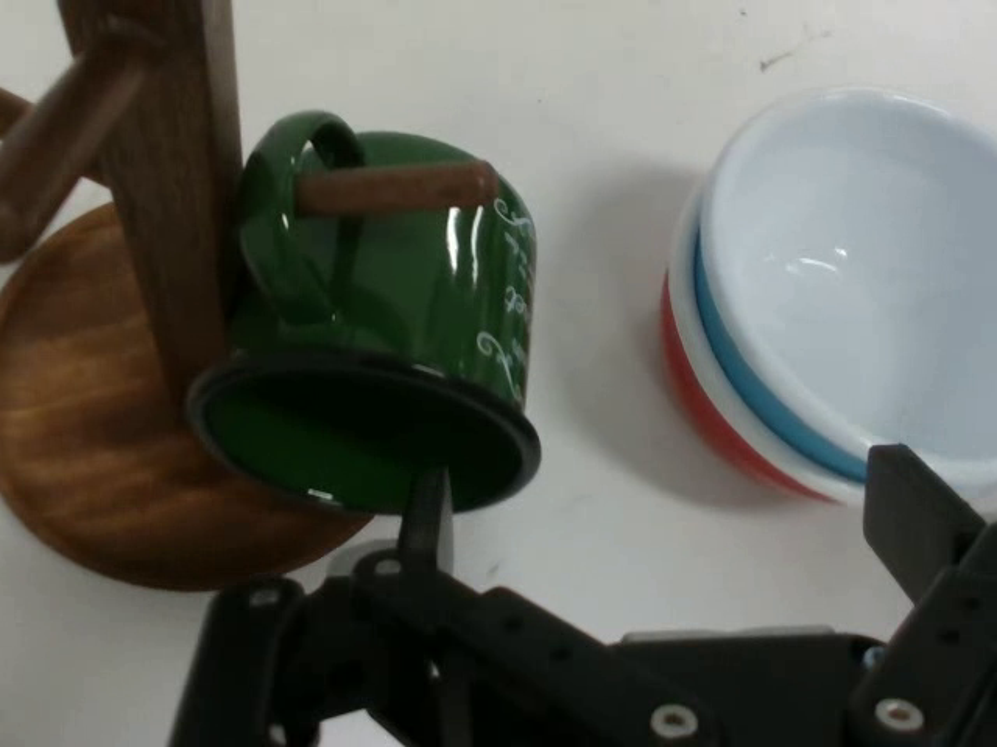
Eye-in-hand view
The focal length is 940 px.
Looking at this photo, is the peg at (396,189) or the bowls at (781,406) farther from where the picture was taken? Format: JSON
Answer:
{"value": "bowls"}
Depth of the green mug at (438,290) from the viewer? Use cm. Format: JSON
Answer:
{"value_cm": 22.1}
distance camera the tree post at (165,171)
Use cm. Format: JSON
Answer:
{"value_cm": 18.6}
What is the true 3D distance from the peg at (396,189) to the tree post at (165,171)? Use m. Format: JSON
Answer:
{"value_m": 0.045}
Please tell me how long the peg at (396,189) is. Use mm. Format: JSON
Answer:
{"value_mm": 44}
